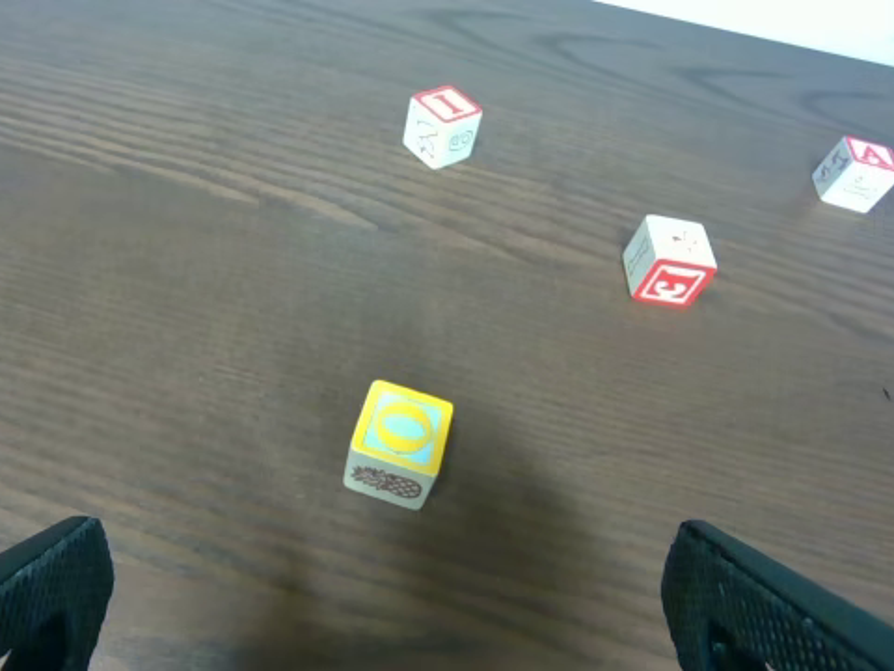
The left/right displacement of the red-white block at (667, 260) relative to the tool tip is 13.2 cm right.
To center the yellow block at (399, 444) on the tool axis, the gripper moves 0.6 cm right and 4.8 cm down.
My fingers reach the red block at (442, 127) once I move 3.2 cm right, 3.0 cm up and 26.8 cm forward.
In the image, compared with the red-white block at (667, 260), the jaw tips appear lower.
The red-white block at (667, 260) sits 28.0 cm from the camera.
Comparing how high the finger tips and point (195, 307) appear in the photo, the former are lower.
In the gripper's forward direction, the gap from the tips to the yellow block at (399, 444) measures 9.4 cm.
